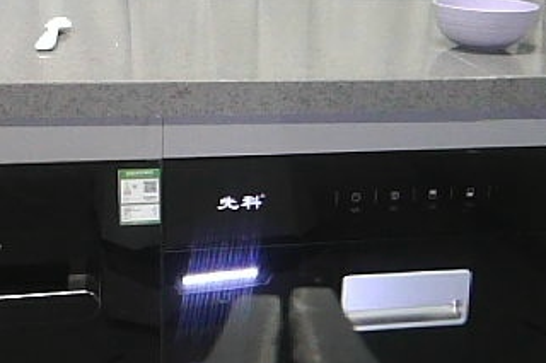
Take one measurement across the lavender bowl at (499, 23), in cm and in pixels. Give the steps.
Actual size ≈ 11.7 cm
Edge pixels: (438, 20), (533, 26)
Size in pixels = √((533 − 438)² + (26 − 20)²) = 95 px
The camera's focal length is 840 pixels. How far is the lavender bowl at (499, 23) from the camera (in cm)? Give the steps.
Distance = focal length × actual size ÷ size in pixels = 840 × 11.7 ÷ 95 = 103.5 cm
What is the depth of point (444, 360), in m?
1.070
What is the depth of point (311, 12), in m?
1.337
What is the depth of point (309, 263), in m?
0.990
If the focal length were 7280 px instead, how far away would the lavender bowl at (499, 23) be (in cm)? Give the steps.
Distance = focal length × actual size ÷ size in pixels = 7280 × 11.7 ÷ 95 = 896.6 cm
